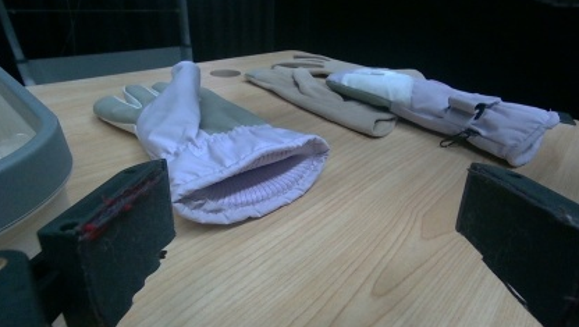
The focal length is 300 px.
1. So how far away from us is the lilac-and-grey glove located at (221, 145) in this picture? I need it in cm. Reply in plain English.
The lilac-and-grey glove located at (221, 145) sits about 20.5 cm away.
2. So how far away from us is point (159, 74) in this picture? I need it in cm. Reply in plain English.
Point (159, 74) sits about 47.0 cm away.
3. So how far away from us is point (107, 274) in this picture? I need it in cm. Reply in plain English.
Point (107, 274) sits about 6.0 cm away.
